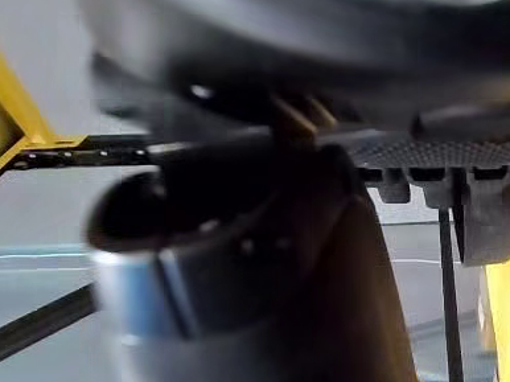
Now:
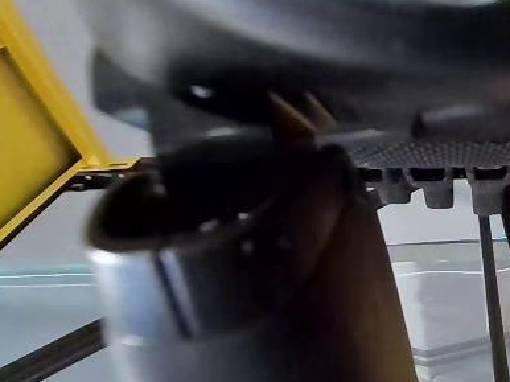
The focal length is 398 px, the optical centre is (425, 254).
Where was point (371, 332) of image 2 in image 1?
on the gripper
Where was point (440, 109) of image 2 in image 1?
on the gripper
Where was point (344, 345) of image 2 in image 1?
on the gripper
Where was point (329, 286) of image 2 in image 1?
on the gripper
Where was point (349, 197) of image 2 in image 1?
on the gripper
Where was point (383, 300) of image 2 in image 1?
on the gripper
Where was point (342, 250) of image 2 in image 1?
on the gripper
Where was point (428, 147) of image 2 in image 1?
on the gripper
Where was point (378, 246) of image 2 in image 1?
on the gripper
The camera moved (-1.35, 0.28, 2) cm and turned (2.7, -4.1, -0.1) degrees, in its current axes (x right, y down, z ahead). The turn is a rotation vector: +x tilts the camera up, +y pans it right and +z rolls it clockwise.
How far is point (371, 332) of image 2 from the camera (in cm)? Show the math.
Same point in image 1: it moves with the camera, so can't triangulate
Depth ≈ 7.0 cm
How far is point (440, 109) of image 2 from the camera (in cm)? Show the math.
Same point in image 1: it moves with the camera, so can't triangulate
Depth ≈ 6.2 cm
